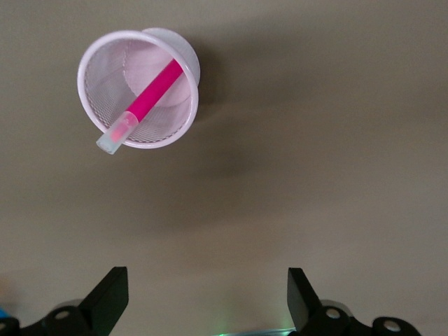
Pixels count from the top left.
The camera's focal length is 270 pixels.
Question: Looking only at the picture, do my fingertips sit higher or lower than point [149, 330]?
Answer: Higher

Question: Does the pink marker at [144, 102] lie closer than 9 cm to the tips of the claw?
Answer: No

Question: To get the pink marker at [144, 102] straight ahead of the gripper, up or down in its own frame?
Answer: Up

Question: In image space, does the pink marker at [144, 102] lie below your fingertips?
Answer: No

